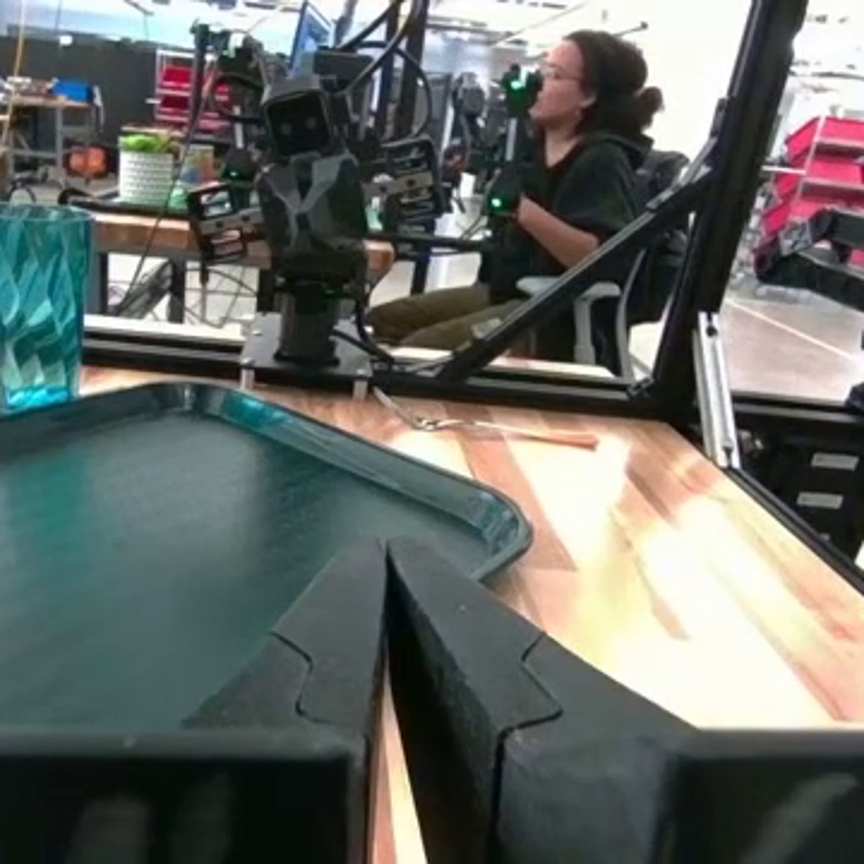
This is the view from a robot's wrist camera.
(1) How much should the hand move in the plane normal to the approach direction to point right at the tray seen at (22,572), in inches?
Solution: Left by 6.7 inches, down by 6.0 inches
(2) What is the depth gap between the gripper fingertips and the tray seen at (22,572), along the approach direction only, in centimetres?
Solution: 26.7 centimetres
